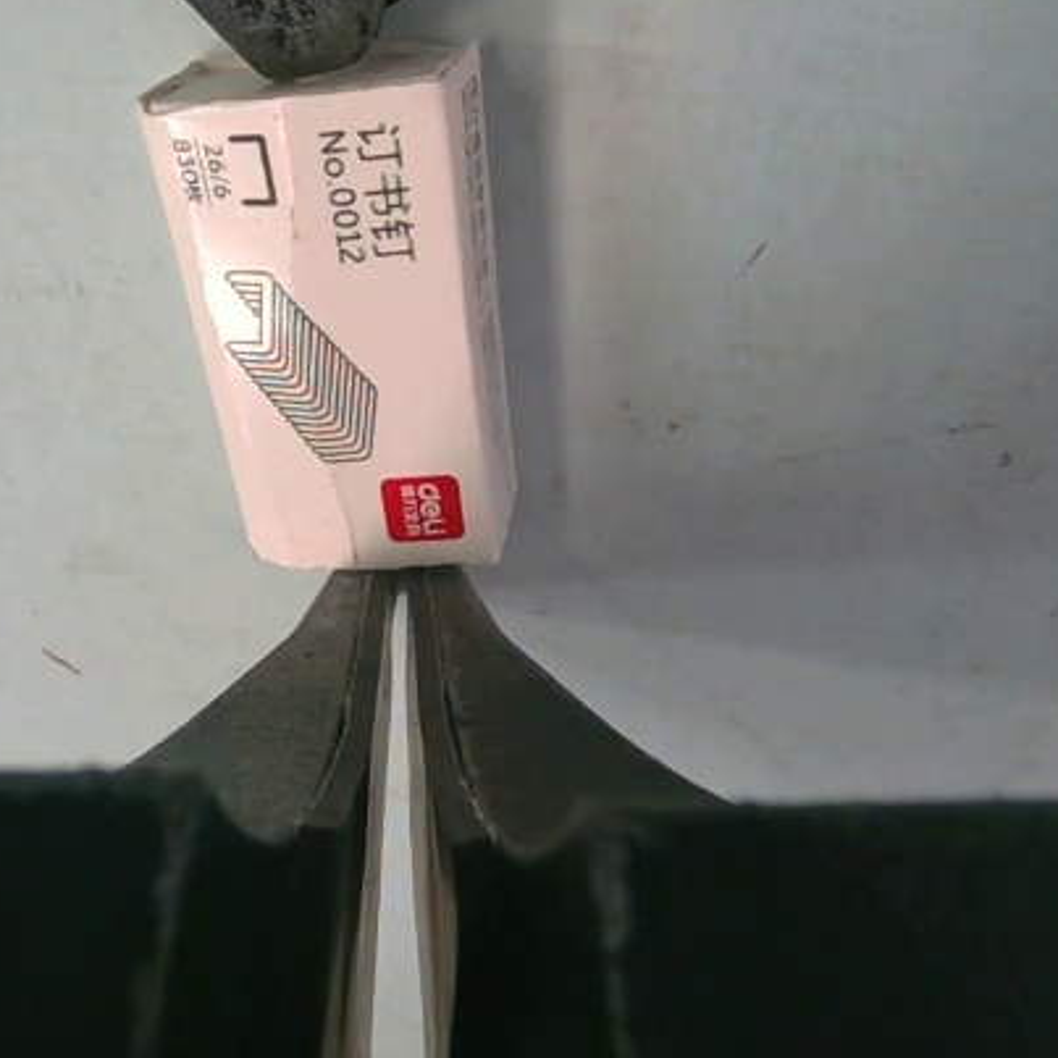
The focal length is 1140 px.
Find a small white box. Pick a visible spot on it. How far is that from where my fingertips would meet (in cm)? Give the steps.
Where the fingertips would meet: at (396, 557), depth ~ 14.9 cm
Small white box: at (326, 177), depth ~ 10.5 cm
Forward = object depth - fingertip depth = 10.5 - 14.9 = -4.4 cm
Right of the fingertips ~ -0.6 cm
Down from the fingertips ~ -4.0 cm
Straight-line distance = sqrt(forward**2 + right**2 + down**2) = sqrt((-4.4)**2 + (-0.6)**2 + (-4.0)**2) = 6.0 cm
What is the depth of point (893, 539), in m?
0.14
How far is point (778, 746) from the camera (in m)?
0.16
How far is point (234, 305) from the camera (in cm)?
11.3
